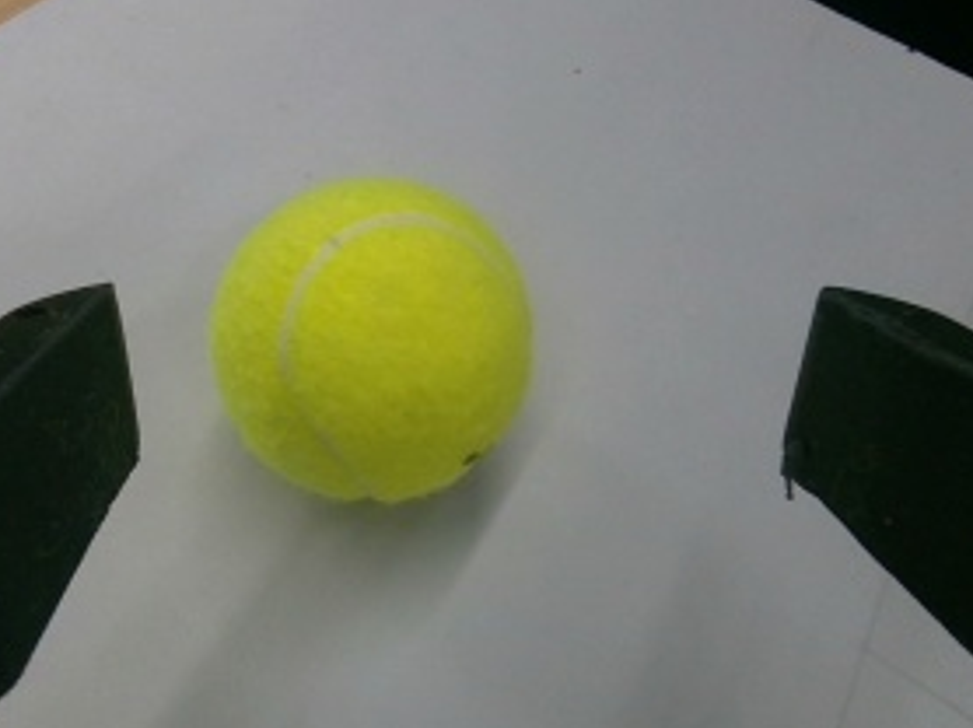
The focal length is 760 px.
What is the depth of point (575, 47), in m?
0.275
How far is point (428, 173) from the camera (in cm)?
23.4
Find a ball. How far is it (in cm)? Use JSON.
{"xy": [372, 341], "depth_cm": 12.8}
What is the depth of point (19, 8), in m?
0.275
